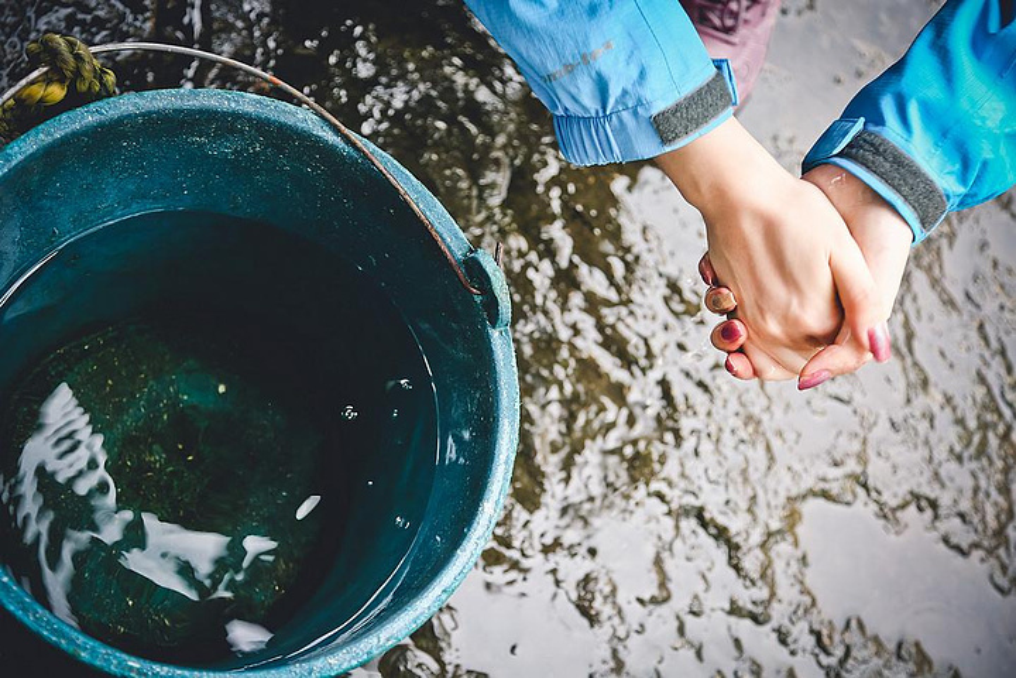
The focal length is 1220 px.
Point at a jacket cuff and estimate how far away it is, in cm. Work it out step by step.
Location: (648, 125)
Endpoints: (562, 151), (735, 98)
Apparent span = sqrt((735 - 562)^2 + (151 - 98)^2) = 181 px
True span: about 12.0 cm
Distance = focal length * true span / apparent span = 1220 * 12.0 / 181 = 80.9 cm
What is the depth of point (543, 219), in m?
1.143
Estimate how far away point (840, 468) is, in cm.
118.5
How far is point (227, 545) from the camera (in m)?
0.898
